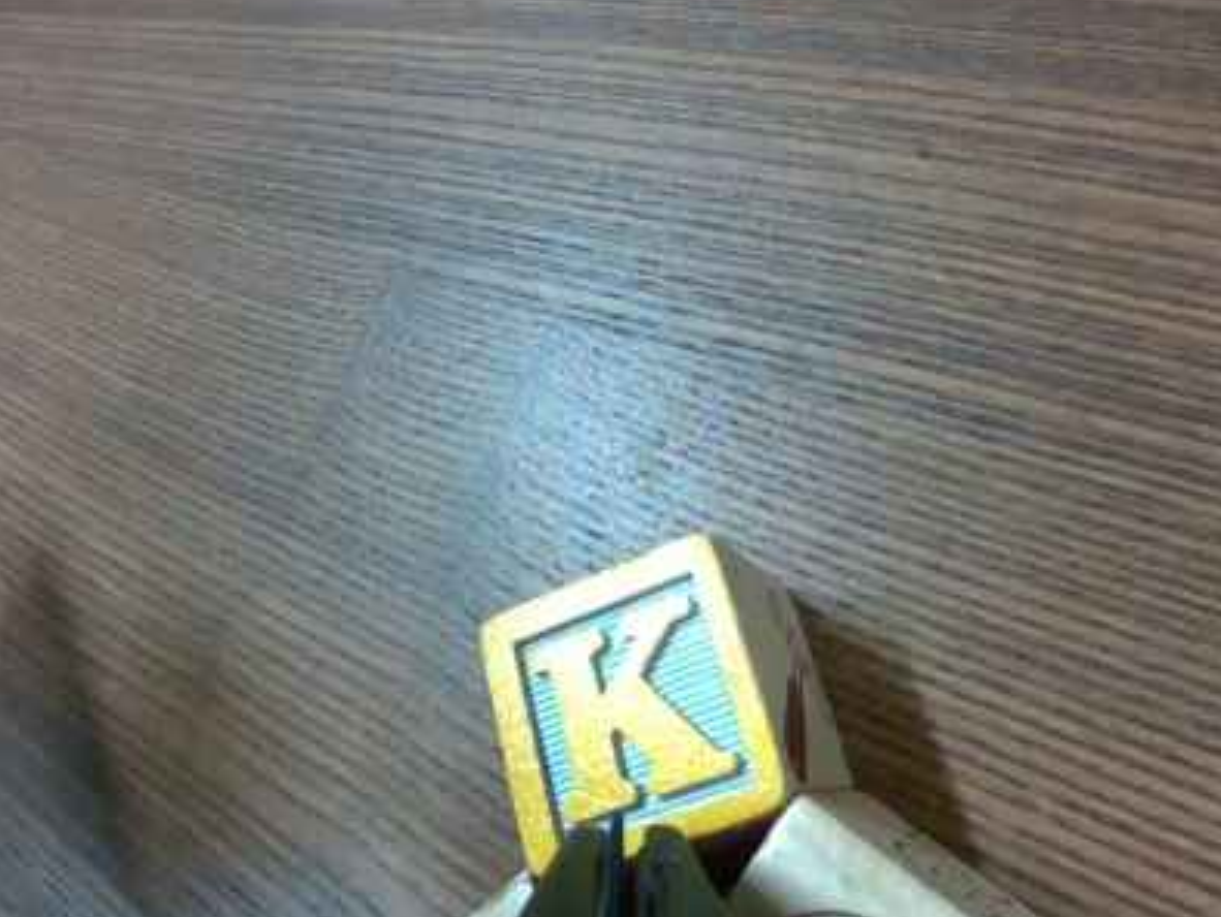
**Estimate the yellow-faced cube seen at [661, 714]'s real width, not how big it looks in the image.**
approx. 36 mm

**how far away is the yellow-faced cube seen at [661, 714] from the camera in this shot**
approx. 103 mm

